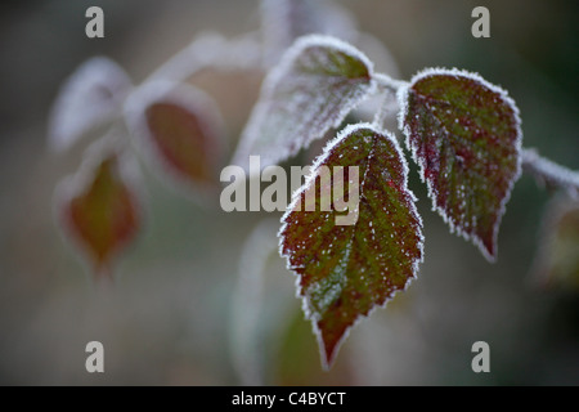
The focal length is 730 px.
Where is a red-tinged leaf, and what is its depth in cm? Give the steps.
Pixel: (357, 245)
Edge pixels: (326, 363), (377, 131)
Size in pixels = √((377 − 326)² + (363 − 131)²) = 238 px
Real size ≈ 5.3 cm
Distance from the camera = focal length × real size ÷ size in pixels = 730 × 5.3 ÷ 238 = 16.3 cm
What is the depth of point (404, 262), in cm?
16.3
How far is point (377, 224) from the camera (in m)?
0.164
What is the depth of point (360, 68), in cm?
18.8
